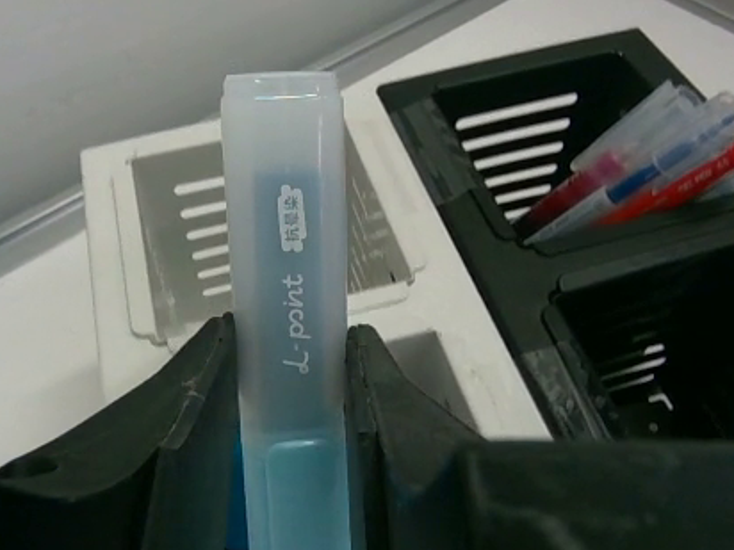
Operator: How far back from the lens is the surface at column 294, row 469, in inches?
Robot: 5.6 inches, roughly.
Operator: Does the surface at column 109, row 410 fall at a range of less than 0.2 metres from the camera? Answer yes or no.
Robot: Yes.
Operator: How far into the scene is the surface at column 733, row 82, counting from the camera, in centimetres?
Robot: 44.9 centimetres or so.
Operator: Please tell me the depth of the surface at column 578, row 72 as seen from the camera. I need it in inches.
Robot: That's 10.4 inches.
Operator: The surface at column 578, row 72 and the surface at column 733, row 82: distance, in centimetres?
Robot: approx 24.4 centimetres
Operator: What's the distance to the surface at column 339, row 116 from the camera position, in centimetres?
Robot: It's 12.8 centimetres away.
